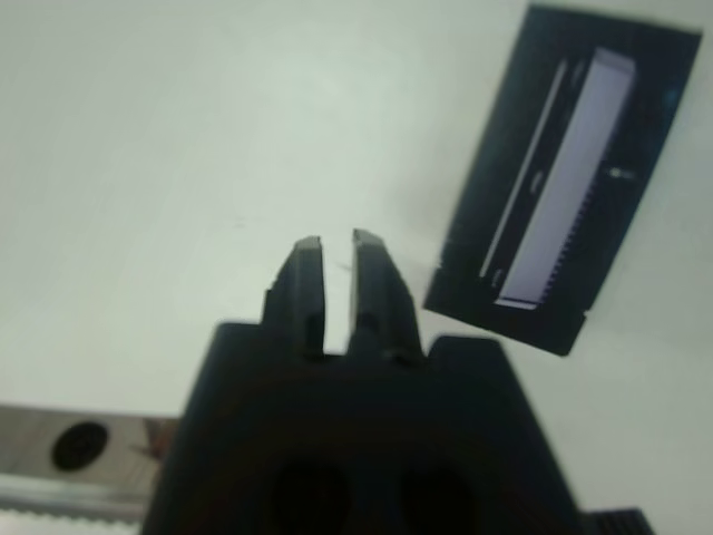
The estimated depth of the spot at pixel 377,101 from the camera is 16.9 centimeters.
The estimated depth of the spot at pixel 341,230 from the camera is 18.4 centimeters.
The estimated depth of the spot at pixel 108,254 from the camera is 25.0 centimeters.
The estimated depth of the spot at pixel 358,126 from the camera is 17.4 centimeters.
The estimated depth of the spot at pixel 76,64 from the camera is 23.3 centimeters.
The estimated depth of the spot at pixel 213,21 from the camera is 19.5 centimeters.
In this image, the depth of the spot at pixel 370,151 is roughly 17.3 centimeters.
